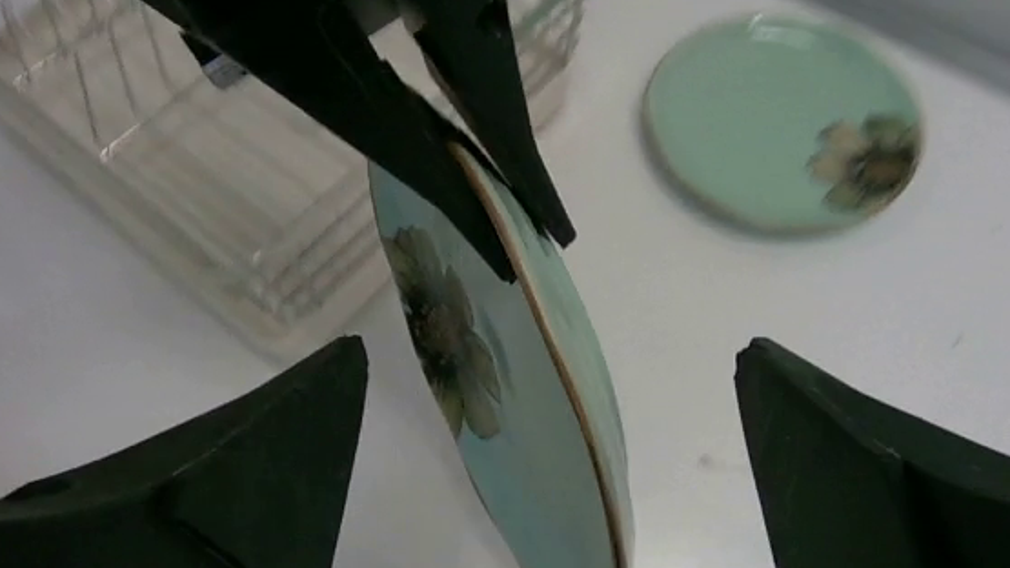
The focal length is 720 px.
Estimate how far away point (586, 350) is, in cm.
20.8
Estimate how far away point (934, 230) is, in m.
0.484
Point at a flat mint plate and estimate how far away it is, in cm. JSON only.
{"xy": [785, 124], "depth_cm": 52.5}
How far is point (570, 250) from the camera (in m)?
0.482
